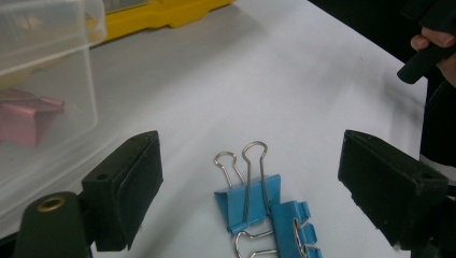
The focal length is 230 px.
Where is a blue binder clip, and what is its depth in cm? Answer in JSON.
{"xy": [244, 201], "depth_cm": 14.5}
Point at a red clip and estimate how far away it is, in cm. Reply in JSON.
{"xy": [29, 111], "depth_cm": 10.9}
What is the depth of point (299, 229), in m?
0.139
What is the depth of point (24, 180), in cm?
12.6
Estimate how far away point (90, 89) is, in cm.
17.0
